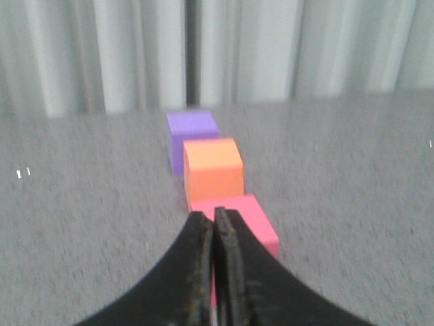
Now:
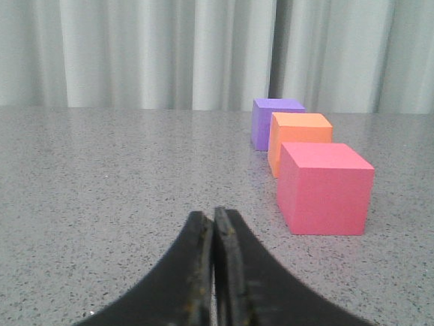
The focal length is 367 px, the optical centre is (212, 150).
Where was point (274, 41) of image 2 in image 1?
[187, 33]
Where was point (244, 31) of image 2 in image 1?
[153, 25]
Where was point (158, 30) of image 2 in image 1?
[53, 30]
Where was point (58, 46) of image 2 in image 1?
out of view
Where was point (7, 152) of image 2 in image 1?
out of view
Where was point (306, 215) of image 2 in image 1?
hidden
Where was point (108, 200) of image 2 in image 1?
[7, 283]
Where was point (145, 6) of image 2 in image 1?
[33, 5]
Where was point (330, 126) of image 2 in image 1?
[240, 163]
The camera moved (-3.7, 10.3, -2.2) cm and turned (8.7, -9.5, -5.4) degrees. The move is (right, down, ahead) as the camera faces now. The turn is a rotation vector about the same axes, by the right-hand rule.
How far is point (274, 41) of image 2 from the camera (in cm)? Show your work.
Match in image 1: (187, 33)
Lens distortion: small
Corrected for the turn = (187, 33) rotated by (-8.7, 9.5, 5.4) degrees = (256, 93)
Shift in y = 93 - 41 = 52 px
Pixels from centre = 93 - 150 = -57 px
Depth = (focal length × move down - pixels from centre × move ahead) / shift = (367 × 10.3 - (-57) × (-2.2)) / 52 = (3780.1 - 125.4) / 52 = 3654.7 / 52 = 70.3 cm
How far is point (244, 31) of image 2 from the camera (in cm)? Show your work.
Match in image 1: (153, 25)
Lens distortion: small
Corrected for the turn = (153, 25) rotated by (-8.7, 9.5, 5.4) degrees = (224, 84)
Shift in y = 84 - 31 = 53 px
Pixels from centre = 84 - 150 = -66 px
Depth = (focal length × move down - pixels from centre × move ahead) / shift = (367 × 10.3 - (-66) × (-2.2)) / 53 = (3780.1 - 145.2) / 53 = 3634.9 / 53 = 68.6 cm
